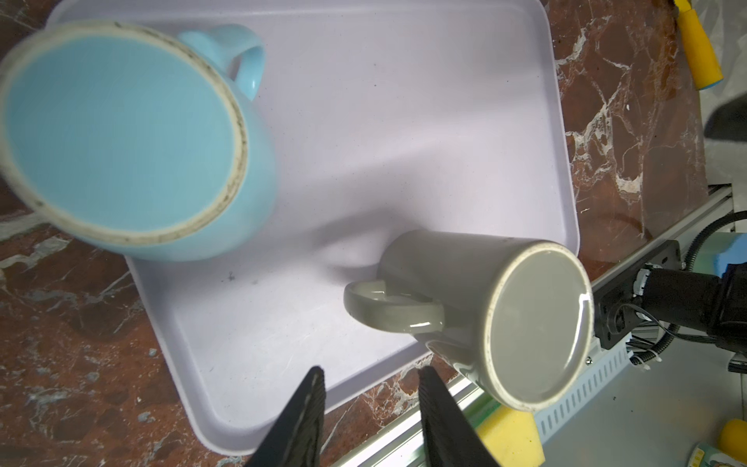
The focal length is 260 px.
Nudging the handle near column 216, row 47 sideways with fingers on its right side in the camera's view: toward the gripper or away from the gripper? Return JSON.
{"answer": "away from the gripper"}
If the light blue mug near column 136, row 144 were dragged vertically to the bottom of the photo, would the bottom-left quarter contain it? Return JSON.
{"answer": "yes"}
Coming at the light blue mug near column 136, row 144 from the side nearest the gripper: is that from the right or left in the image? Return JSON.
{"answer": "right"}
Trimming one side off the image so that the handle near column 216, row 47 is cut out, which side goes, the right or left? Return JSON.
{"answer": "left"}
